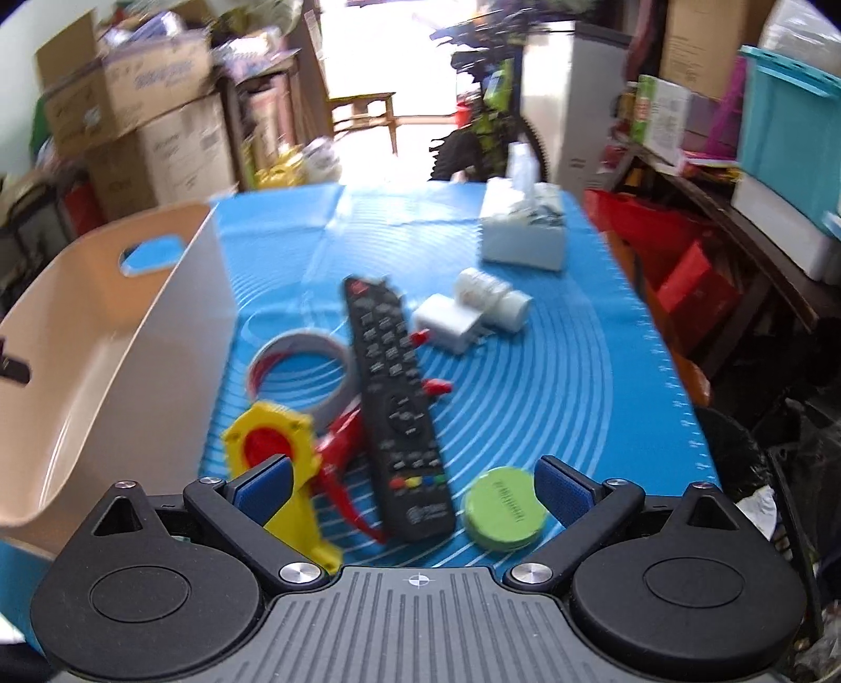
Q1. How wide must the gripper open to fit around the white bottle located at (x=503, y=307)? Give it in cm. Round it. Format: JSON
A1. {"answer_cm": 4}

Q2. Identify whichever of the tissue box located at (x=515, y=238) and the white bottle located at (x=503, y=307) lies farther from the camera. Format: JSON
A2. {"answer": "tissue box"}

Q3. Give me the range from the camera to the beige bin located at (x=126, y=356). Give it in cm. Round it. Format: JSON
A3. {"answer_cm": 15}

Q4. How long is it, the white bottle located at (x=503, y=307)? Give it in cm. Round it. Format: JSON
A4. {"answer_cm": 6}

